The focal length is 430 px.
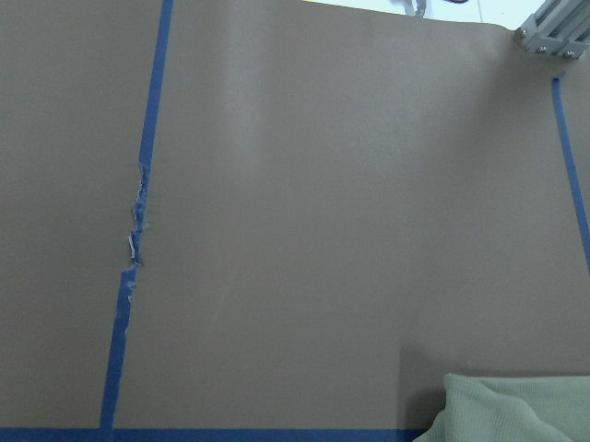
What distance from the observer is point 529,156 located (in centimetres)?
41.2

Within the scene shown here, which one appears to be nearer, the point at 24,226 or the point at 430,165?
the point at 24,226

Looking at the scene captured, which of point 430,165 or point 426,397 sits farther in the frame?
point 430,165

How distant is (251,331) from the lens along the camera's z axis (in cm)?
31.8

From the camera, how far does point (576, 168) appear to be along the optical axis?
0.416m

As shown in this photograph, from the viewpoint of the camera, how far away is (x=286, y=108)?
38.7 cm

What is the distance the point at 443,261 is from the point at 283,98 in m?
0.200

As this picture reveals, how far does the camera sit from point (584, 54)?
0.468 m

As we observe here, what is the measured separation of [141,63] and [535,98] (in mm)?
385

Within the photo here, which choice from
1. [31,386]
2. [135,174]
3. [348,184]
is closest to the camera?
[31,386]

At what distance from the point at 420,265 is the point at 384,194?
0.068 metres

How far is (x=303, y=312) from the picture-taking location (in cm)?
32.8

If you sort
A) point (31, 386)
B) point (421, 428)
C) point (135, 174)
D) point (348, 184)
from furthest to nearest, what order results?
1. point (348, 184)
2. point (135, 174)
3. point (421, 428)
4. point (31, 386)

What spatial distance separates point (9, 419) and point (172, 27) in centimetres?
33.9

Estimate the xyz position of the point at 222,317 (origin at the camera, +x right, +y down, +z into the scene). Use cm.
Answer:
(-5.4, 7.0, 31.8)

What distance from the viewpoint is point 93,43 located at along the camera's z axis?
0.378 m

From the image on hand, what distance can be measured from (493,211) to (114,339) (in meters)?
0.329

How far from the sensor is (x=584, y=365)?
1.151 feet

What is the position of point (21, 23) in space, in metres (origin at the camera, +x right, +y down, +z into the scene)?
(-0.240, -0.176, 0.374)

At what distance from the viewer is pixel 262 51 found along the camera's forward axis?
403 mm

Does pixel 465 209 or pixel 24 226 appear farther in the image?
pixel 465 209

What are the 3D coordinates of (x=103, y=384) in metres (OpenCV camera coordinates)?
(-0.130, 0.110, 0.291)

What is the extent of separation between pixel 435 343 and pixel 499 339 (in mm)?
55
